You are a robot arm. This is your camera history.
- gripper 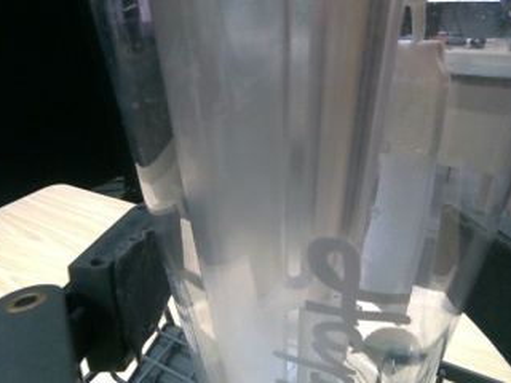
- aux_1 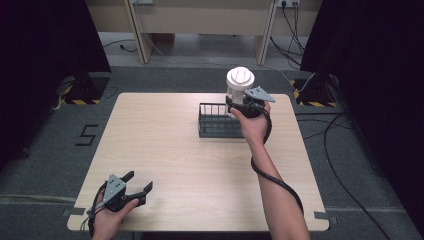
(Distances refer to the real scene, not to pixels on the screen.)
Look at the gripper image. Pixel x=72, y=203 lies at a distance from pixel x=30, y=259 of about 120mm.
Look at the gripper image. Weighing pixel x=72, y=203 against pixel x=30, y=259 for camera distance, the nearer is pixel x=30, y=259.
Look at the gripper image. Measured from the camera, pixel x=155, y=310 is 82mm away.
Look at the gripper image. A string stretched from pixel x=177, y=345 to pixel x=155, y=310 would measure 232mm.
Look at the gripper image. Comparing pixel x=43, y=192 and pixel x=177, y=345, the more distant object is pixel x=43, y=192.
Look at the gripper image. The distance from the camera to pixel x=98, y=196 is 528mm.
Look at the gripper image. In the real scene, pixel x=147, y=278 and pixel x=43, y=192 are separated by 560mm, point to point.
